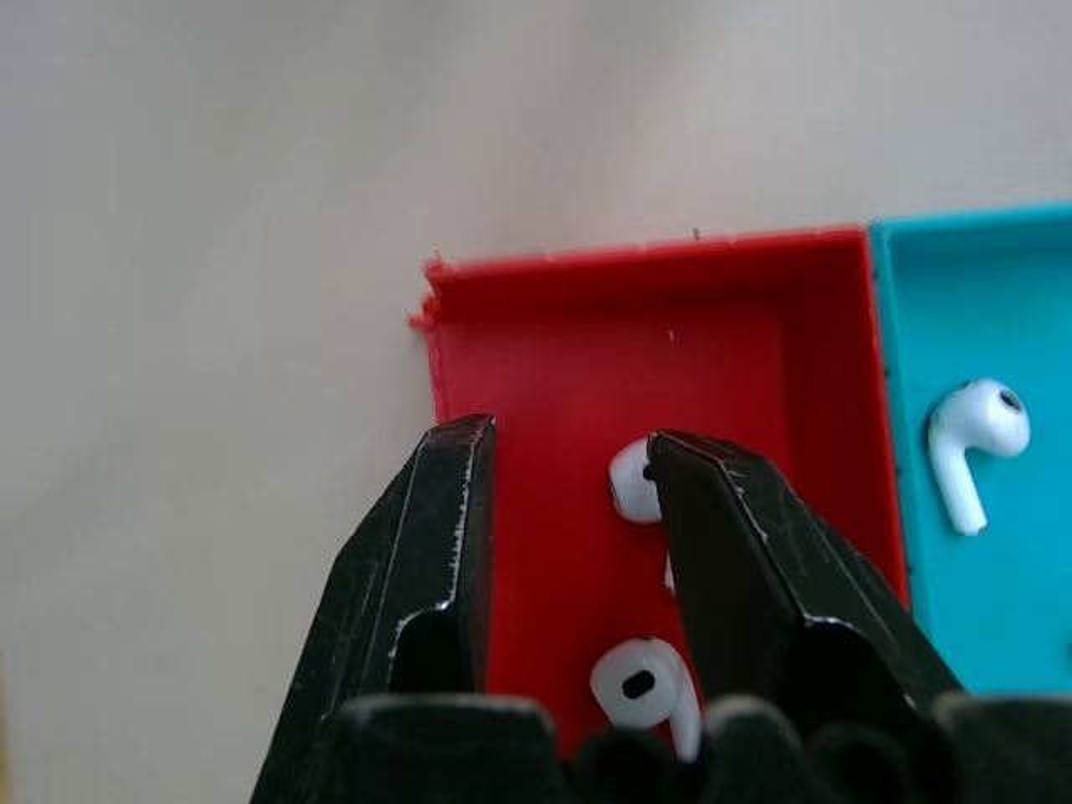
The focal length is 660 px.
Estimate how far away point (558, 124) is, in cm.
13.6
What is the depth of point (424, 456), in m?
0.077
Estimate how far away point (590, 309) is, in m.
0.130
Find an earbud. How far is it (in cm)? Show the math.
Pixel: (980, 417)
Opposite edges: (943, 499), (1002, 384)
Span in the image = √((1002 - 943)² + (499 - 384)²) = 129 px
Actual span ≈ 2.5 cm
Depth = focal length × actual span / span in the image = 660 × 2.5 / 129 = 12.8 cm
